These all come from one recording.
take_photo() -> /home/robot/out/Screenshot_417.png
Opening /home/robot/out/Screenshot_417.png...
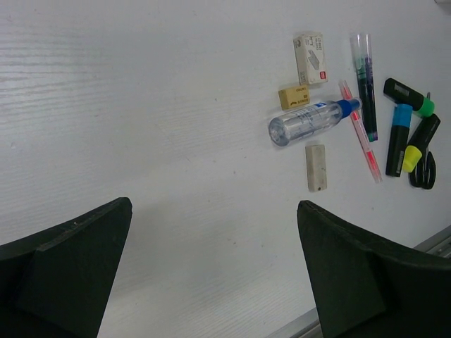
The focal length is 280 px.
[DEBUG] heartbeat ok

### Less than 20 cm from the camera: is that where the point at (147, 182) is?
No

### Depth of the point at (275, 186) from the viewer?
30.7 cm

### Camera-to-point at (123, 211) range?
13.9 cm

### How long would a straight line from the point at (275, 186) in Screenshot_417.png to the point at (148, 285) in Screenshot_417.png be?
16.4 cm

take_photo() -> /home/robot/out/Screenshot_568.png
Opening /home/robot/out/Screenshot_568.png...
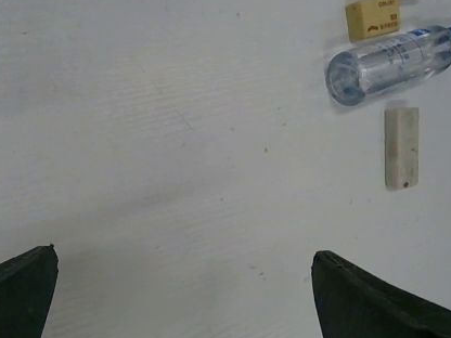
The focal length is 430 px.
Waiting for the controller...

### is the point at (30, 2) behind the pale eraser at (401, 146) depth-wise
No

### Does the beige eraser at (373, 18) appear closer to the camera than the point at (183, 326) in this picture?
No

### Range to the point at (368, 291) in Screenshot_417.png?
7.9 cm

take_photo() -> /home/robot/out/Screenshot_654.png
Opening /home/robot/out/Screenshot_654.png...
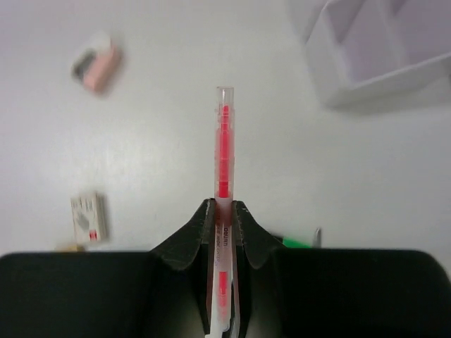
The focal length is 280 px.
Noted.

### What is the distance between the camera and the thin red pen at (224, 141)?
13.2 cm

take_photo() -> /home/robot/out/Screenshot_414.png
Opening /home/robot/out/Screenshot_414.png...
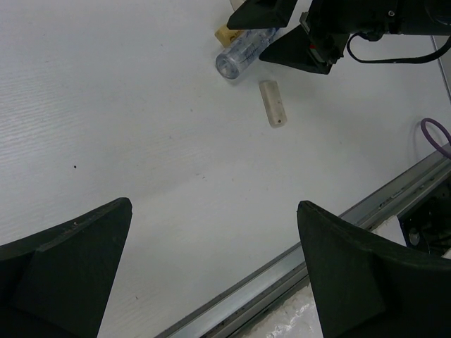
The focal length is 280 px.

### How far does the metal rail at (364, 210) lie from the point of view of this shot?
41.6 cm

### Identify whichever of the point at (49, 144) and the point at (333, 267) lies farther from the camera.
The point at (49, 144)

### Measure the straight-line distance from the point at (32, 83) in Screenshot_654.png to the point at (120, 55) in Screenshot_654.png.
11.0 cm

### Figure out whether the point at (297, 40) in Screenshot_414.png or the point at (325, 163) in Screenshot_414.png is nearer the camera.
The point at (297, 40) in Screenshot_414.png

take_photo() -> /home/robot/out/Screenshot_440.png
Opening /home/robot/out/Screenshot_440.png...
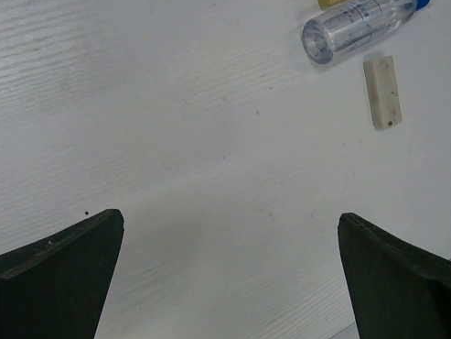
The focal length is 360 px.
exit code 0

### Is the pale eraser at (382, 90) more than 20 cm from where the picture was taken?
Yes

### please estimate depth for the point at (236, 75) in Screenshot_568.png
23.6 cm

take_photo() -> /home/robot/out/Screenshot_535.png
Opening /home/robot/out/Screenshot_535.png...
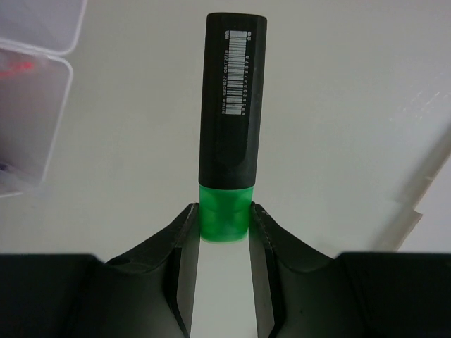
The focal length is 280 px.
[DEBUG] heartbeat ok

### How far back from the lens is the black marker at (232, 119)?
12.0 cm

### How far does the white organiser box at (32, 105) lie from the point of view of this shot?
17.6 cm

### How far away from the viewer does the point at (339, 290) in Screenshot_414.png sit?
9.7 cm

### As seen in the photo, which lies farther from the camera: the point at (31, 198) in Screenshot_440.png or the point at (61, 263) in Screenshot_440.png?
The point at (31, 198) in Screenshot_440.png

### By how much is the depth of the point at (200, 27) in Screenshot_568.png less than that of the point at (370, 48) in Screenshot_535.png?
4.3 cm

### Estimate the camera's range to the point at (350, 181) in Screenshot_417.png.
36.4 cm

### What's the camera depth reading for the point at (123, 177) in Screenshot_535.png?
24.5 cm

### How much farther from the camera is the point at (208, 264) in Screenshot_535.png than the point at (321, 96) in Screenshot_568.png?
8.5 cm

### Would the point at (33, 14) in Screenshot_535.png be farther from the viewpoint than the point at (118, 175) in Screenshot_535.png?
No

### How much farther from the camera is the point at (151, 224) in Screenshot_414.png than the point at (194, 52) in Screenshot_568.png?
4.1 cm

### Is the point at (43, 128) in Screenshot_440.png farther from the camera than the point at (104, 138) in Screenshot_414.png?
No

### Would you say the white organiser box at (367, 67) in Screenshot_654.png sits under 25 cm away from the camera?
No

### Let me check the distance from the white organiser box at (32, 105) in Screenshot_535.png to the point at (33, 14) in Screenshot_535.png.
5.4 cm

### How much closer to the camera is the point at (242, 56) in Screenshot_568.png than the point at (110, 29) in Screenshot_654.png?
9.2 cm

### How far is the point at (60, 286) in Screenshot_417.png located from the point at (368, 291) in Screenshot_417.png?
9.3 cm

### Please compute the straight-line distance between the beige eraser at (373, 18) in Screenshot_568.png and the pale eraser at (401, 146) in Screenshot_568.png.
8.3 cm

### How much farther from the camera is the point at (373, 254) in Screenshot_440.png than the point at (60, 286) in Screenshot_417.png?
2.4 cm

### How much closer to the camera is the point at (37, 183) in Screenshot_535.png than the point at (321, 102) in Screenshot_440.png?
6.9 cm

